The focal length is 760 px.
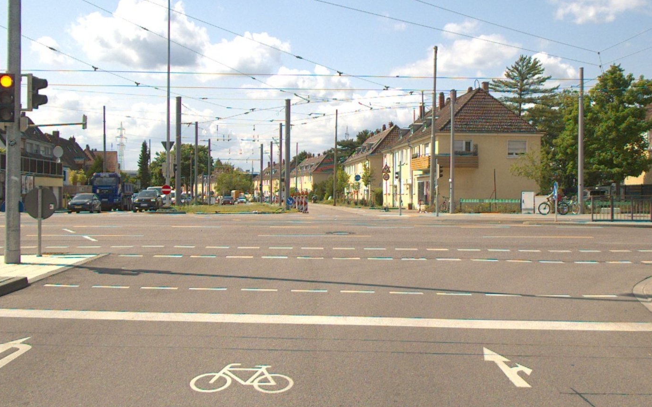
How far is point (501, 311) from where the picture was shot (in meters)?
9.54

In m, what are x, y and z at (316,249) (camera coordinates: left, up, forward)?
(0.21, -0.96, 16.88)

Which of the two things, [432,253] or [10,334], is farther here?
[432,253]

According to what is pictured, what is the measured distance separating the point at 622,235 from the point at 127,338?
1650 cm

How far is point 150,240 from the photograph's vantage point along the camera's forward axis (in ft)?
61.5

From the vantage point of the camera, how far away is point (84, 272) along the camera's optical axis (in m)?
12.4

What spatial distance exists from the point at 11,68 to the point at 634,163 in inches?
1704

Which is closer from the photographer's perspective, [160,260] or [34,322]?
[34,322]

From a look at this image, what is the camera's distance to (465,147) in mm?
63082

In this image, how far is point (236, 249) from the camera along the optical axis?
16.6 meters

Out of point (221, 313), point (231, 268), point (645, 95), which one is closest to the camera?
point (221, 313)

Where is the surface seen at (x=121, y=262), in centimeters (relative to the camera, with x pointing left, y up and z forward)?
(375, -102, 1415)

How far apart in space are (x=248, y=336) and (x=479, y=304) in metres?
3.66

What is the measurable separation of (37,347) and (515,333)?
4.81m

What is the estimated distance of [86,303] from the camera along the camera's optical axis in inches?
370

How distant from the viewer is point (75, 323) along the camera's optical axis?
8257 mm

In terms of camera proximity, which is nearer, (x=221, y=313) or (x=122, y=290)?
(x=221, y=313)

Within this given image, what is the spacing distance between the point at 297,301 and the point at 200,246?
7.51 m

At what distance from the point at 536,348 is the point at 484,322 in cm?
133

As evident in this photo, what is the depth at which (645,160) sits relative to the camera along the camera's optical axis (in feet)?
156

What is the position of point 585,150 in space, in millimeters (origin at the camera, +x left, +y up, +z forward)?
(-17583, 3376, 50709)

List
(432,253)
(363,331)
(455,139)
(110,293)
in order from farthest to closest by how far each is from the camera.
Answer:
(455,139) > (432,253) > (110,293) > (363,331)

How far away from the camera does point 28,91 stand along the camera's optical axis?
43.7 feet
